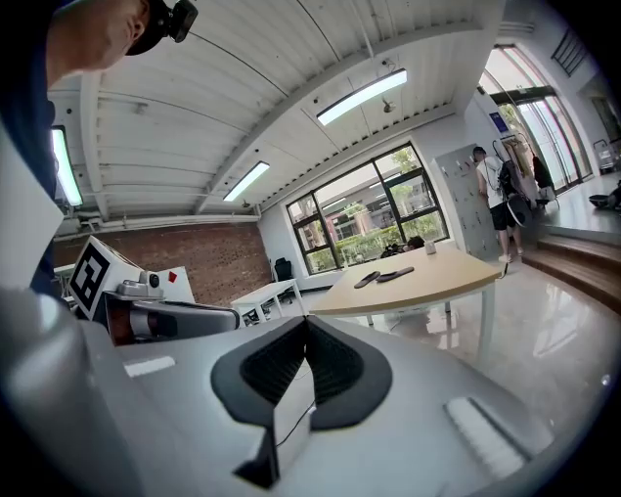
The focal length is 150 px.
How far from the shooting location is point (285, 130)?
5.733 ft

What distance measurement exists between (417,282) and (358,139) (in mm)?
2982

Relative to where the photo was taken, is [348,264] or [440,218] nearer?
[440,218]

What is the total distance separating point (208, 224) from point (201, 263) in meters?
0.978

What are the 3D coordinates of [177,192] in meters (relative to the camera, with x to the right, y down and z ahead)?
(-2.378, -0.986, 1.952)

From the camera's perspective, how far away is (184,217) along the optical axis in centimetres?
227.8

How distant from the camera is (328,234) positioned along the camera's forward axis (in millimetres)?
3640

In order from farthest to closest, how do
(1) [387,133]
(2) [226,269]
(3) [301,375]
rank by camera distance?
1. (2) [226,269]
2. (1) [387,133]
3. (3) [301,375]

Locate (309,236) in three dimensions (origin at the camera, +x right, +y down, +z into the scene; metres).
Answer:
(-0.027, -0.335, 3.959)

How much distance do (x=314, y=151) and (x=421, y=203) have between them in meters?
2.429

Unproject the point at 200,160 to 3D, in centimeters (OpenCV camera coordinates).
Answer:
(-161.7, -128.0, 163.8)

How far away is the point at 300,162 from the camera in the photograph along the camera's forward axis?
9.015ft

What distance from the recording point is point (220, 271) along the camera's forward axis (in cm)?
309.6

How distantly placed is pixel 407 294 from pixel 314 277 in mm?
3212

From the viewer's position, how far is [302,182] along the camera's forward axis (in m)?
3.305

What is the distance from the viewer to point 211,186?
7.099 ft

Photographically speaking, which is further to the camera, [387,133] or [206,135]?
[387,133]

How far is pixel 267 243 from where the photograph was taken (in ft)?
14.281

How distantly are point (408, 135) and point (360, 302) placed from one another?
3309mm

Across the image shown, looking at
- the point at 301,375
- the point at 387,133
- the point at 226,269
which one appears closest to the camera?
the point at 301,375

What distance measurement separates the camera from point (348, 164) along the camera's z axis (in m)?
2.825

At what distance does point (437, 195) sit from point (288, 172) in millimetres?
3146

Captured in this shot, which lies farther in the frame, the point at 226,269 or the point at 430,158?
the point at 226,269
